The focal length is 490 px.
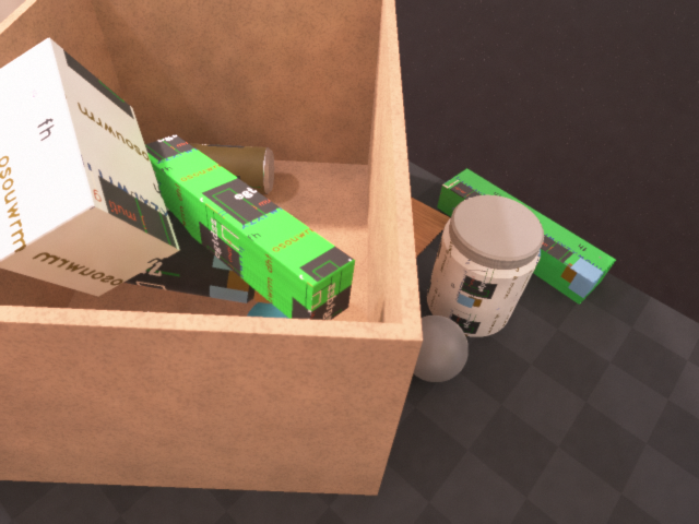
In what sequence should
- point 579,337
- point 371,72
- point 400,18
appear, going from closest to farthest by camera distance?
point 579,337, point 371,72, point 400,18

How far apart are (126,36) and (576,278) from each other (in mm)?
518

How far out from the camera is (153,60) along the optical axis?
0.526 m

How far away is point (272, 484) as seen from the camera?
1.169ft

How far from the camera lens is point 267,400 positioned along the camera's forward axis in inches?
9.87

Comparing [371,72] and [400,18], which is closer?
[371,72]

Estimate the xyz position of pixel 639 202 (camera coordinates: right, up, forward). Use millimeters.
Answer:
(490, 101, 831)

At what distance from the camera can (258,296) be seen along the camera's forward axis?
385mm

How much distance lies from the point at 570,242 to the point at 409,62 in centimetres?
63.3

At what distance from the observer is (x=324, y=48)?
511mm

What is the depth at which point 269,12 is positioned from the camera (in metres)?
0.485

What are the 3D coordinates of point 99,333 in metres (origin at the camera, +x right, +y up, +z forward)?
(-0.105, -0.030, 0.206)

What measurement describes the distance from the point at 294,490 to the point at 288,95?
0.405 metres

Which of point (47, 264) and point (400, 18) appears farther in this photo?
point (400, 18)

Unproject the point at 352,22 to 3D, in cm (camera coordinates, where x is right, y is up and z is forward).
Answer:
(0.3, 23.9, 49.0)

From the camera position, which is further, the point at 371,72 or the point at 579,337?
the point at 371,72

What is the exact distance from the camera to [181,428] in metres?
0.282

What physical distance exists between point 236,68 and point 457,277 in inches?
12.95

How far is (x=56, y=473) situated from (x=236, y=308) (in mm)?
190

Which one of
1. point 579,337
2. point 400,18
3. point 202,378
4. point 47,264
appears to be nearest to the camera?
point 202,378

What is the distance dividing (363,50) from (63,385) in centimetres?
41.9

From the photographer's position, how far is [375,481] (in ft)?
1.137

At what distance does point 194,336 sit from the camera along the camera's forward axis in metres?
0.206
